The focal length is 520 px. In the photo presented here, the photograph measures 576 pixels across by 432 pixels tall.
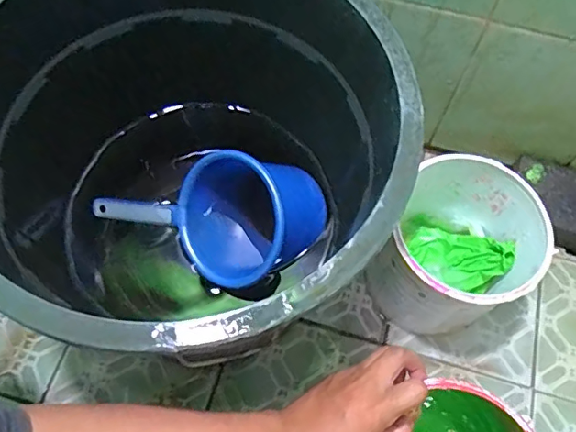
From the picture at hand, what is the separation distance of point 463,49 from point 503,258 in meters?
0.274

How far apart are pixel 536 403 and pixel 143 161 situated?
0.607 meters

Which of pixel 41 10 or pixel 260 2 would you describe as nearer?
pixel 41 10

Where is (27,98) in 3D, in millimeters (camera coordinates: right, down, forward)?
(-256, -115, 505)

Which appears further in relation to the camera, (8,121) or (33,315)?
(8,121)

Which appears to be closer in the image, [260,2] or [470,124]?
[260,2]

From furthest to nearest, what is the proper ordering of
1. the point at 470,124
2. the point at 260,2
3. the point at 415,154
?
the point at 470,124 > the point at 260,2 > the point at 415,154

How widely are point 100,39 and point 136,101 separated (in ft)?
0.314

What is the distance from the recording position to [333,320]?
0.721 meters

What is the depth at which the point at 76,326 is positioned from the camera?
325 mm

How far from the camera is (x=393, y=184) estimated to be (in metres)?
0.378

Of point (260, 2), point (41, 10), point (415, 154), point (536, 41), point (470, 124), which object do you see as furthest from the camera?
point (470, 124)

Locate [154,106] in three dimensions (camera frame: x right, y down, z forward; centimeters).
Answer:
(-16.7, -13.6, 64.4)

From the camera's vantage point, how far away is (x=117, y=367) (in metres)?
0.685

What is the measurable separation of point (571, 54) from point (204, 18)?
0.433m

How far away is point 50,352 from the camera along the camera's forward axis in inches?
27.19

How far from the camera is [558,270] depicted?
773 mm

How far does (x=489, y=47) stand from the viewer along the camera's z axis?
0.645 metres

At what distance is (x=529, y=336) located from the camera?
2.379 feet

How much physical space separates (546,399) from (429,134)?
40.5cm

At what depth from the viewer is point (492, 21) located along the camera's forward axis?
614 millimetres

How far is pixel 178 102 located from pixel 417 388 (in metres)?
0.442

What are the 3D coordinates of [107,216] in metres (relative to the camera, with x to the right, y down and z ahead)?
(-0.222, 0.001, 0.635)
